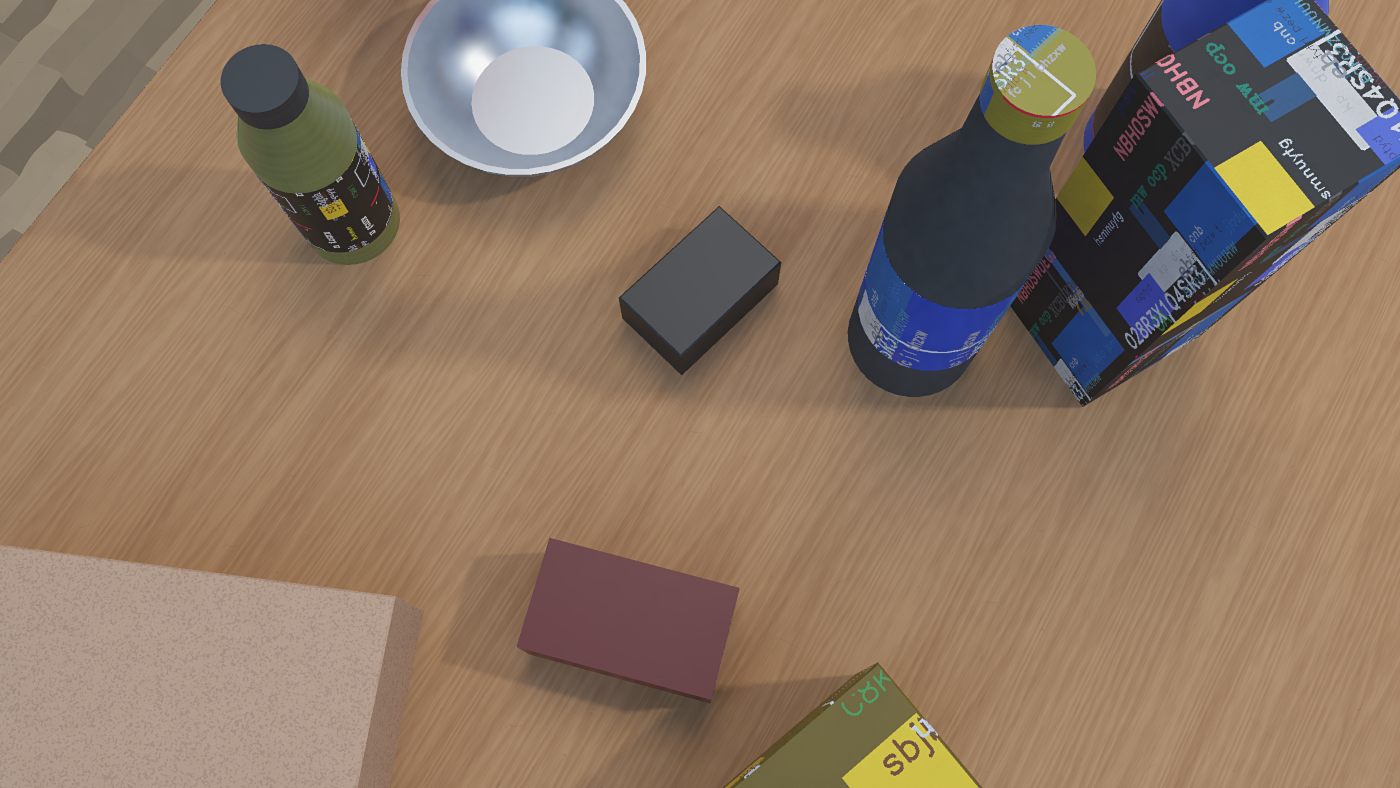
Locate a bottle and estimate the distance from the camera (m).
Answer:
(309, 156), 0.489 m

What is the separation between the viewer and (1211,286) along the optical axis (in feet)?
1.369

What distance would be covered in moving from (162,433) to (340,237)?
123mm

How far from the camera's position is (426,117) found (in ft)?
1.877

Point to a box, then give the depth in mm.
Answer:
(1206, 189), 392 mm

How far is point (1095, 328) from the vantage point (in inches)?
20.03

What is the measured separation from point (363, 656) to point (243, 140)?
214 millimetres

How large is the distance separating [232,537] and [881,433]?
299 mm

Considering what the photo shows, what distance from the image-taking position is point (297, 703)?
47.1 cm

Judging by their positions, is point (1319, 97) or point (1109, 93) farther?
point (1109, 93)

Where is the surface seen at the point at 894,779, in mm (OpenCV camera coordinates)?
(72, 142, 444)

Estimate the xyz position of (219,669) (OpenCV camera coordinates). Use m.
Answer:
(-0.189, 0.109, 0.474)

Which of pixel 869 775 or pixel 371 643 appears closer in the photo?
pixel 869 775

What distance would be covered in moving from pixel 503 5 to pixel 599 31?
1.97 inches

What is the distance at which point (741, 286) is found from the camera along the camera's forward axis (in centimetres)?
54.7

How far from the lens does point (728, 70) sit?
0.612 metres

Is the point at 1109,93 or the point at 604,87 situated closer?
the point at 1109,93

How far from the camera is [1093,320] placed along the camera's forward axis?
0.507 m

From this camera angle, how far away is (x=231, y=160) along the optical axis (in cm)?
59.7
